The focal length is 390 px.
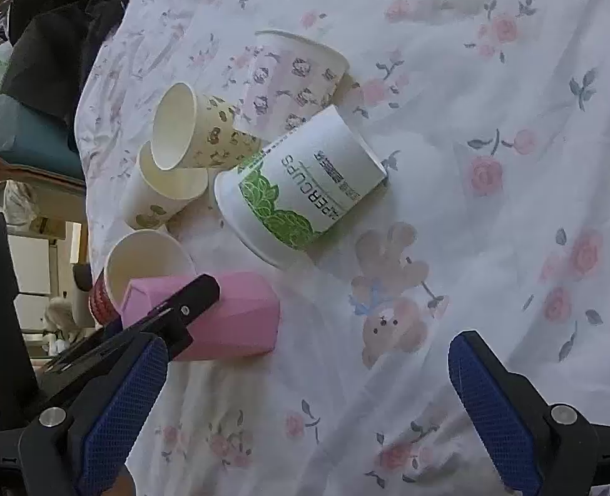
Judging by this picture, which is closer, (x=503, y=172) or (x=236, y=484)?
(x=503, y=172)

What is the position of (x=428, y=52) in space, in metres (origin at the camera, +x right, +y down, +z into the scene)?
(0.079, -0.123, 0.214)

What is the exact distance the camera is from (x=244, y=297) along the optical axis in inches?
9.71

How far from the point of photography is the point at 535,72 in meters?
0.16

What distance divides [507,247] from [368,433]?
0.402 ft

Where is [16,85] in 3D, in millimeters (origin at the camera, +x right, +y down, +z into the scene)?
(-581, -318, 560)

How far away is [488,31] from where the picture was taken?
0.18m

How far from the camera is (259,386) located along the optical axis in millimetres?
266

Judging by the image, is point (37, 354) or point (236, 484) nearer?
point (236, 484)

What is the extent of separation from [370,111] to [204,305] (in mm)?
160

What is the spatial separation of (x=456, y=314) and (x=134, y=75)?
0.55 meters

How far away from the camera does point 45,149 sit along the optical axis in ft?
1.84

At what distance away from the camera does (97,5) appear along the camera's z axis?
0.82 m

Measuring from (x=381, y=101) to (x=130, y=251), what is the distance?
0.759 ft

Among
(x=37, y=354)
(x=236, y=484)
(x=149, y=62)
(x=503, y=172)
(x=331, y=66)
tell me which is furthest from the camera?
(x=37, y=354)

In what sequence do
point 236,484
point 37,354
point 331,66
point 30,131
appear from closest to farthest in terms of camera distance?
point 331,66, point 236,484, point 30,131, point 37,354

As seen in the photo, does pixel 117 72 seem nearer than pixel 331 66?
No

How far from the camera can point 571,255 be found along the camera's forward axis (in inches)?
5.58

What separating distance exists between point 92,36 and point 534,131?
3.426ft

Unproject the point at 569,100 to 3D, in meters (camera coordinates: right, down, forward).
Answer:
(0.132, -0.072, 0.148)

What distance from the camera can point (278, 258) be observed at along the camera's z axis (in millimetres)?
223

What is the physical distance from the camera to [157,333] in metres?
0.16
